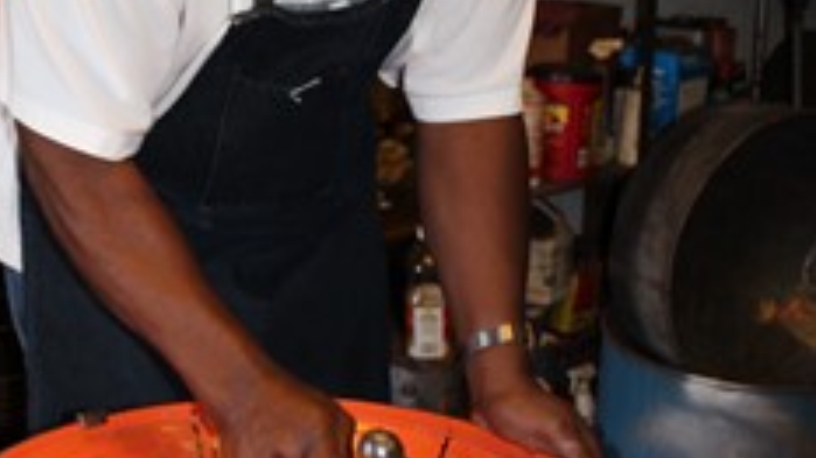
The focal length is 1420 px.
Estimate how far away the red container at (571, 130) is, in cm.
306.2
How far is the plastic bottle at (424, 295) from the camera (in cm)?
274.2
